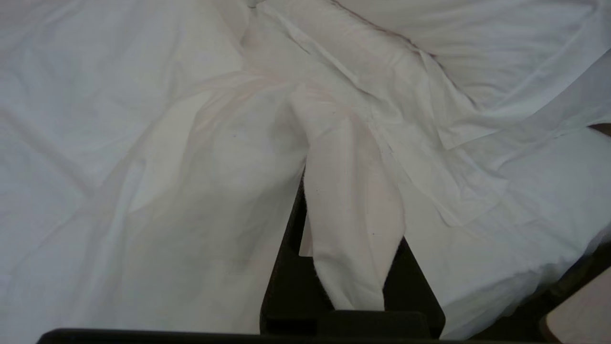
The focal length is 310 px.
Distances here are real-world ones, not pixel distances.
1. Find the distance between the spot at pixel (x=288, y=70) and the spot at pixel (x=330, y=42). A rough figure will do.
12 centimeters
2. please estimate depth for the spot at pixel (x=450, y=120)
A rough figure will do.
47 centimeters
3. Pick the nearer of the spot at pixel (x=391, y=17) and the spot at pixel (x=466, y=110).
the spot at pixel (x=466, y=110)
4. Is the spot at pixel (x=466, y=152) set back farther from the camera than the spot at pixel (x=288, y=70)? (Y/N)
N
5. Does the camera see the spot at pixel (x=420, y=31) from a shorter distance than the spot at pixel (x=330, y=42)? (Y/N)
Y
